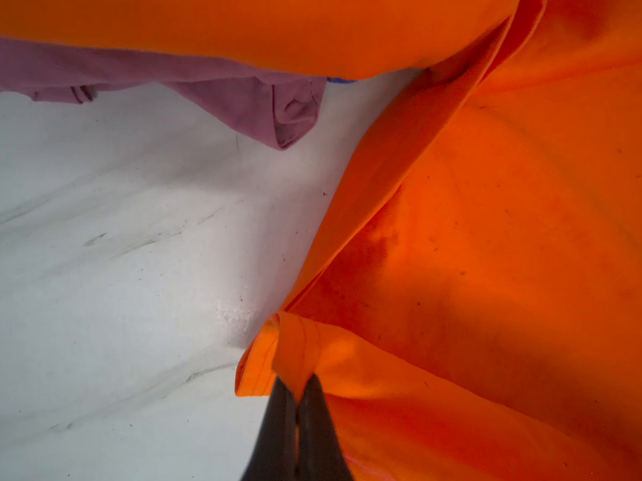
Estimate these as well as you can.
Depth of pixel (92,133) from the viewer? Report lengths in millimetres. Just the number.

143

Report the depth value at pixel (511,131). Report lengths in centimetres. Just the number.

15.4

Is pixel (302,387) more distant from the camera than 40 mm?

Yes.

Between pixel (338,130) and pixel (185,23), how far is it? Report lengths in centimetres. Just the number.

9.3

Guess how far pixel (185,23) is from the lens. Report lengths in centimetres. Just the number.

7.7

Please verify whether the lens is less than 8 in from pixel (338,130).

Yes.

